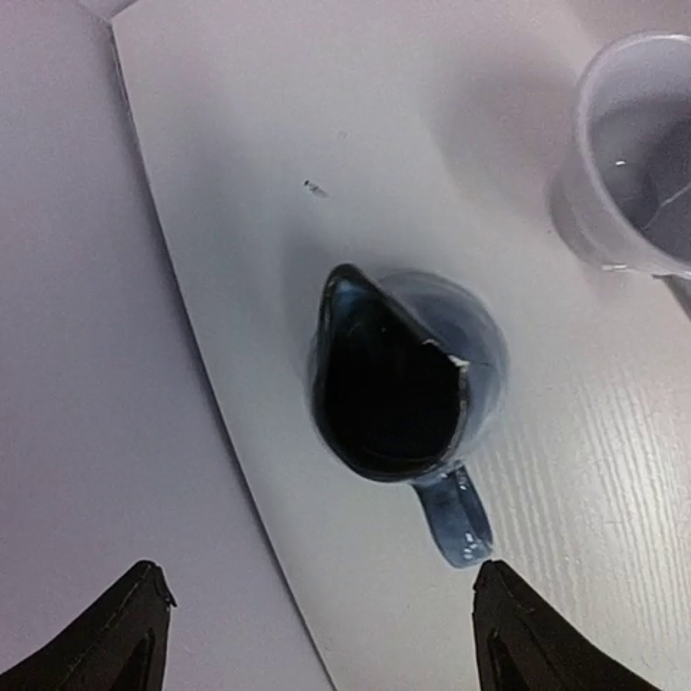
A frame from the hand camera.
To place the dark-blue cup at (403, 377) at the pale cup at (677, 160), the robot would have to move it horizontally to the right in the image.
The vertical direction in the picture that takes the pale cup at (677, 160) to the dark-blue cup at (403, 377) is down.
